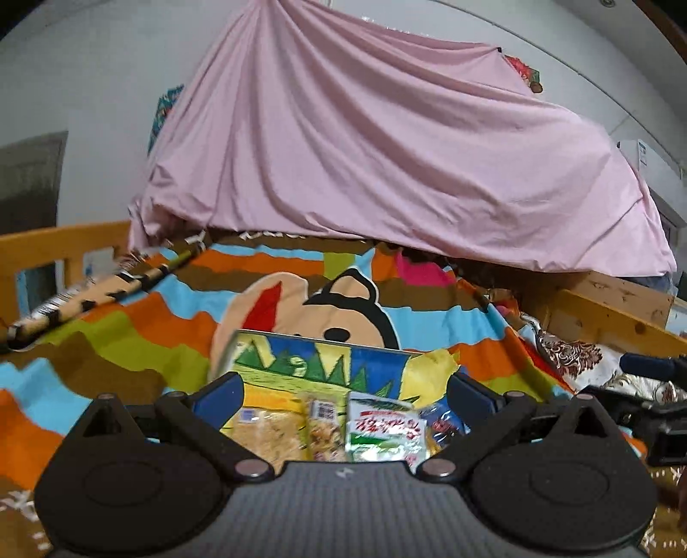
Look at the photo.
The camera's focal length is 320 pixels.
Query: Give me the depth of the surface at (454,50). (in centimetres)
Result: 86.2
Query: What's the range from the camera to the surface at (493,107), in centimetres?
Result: 64.7
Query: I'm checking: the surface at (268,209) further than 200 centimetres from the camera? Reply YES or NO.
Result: NO
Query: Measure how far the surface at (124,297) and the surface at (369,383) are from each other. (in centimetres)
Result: 40.9
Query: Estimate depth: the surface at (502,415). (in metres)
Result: 0.081
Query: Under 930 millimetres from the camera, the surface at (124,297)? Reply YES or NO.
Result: YES
